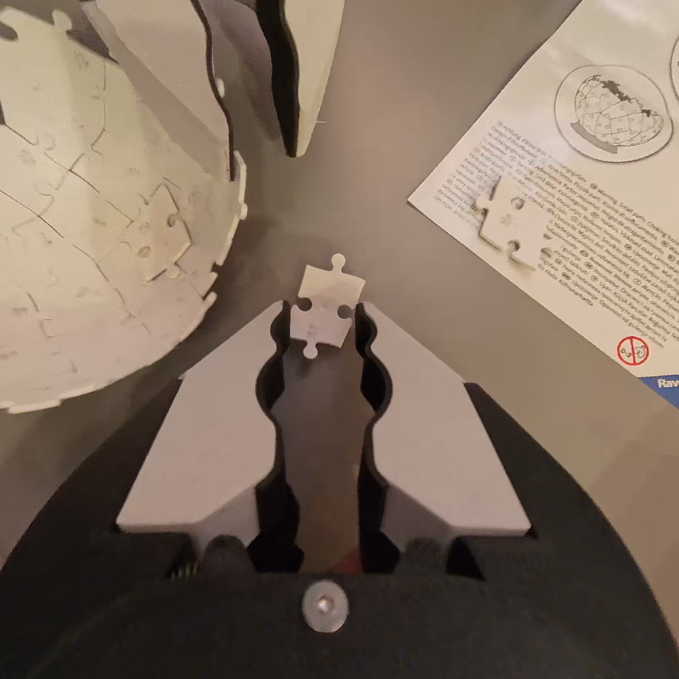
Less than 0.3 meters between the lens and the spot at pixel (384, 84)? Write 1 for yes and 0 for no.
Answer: 1
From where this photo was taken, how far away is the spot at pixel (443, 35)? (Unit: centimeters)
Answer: 18.2 centimeters
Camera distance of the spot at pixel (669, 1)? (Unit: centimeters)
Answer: 18.3 centimeters
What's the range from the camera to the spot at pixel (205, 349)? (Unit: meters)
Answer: 0.163 meters
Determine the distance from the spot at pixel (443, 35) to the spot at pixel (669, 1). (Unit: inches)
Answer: 4.0 inches
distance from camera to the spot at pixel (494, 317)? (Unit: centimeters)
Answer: 16.4 centimeters
